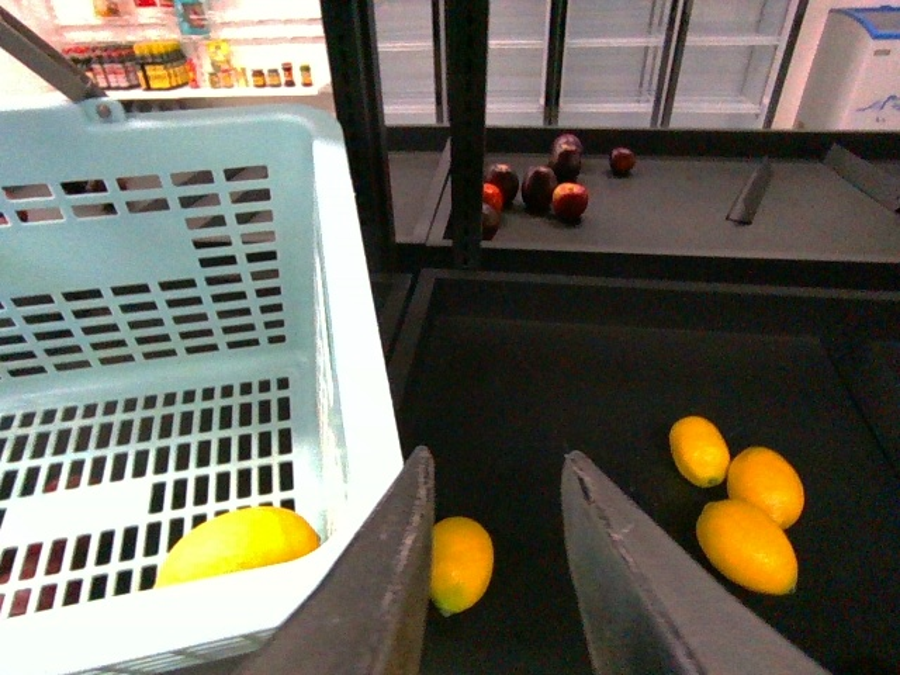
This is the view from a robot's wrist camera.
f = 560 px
Moving left or right — which one takes the gripper toward the basket at (191, 364)?
1: right
2: left
=> 2
To place the lemon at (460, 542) at the basket at (191, 364), would a person move it down or up in the picture?
1: down
2: up
=> 2
Across the image, toward the basket at (191, 364), which way does the lemon need to go? Left or right?
1: right
2: left
=> 2
